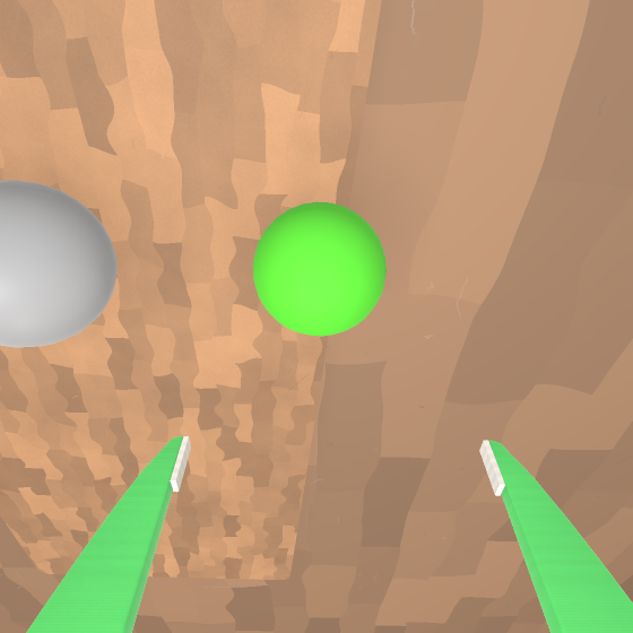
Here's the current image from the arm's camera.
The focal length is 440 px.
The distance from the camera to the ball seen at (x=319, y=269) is 16.1 cm.
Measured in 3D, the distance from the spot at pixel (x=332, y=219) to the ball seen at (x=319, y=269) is 2.1 cm.
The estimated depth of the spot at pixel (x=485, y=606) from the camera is 52.5 cm.
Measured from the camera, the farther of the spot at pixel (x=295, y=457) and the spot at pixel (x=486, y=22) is the spot at pixel (x=295, y=457).
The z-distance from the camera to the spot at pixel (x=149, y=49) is 16.2 cm.
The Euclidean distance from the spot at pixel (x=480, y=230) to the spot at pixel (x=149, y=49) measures 16.0 cm.
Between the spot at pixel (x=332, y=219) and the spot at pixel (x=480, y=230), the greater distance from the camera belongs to the spot at pixel (x=480, y=230).
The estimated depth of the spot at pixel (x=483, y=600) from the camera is 51.3 cm.
